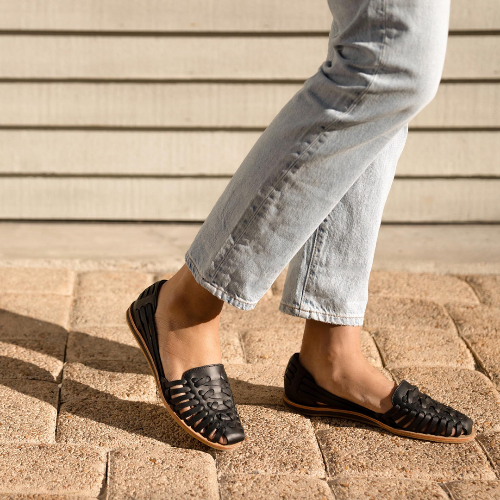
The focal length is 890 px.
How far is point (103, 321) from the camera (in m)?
1.418
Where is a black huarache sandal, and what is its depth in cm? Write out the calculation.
Position in the image: (403, 408)
Opposite edges: (284, 387), (475, 430)
Size in the image = sqrt((475 - 284)^2 + (430 - 387)^2) = 196 px
Real size: about 25.0 cm
Distance from the camera = focal length * real size / size in the image = 890 * 25.0 / 196 = 113.5 cm
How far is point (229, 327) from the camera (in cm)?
142.0
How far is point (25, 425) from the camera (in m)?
1.100
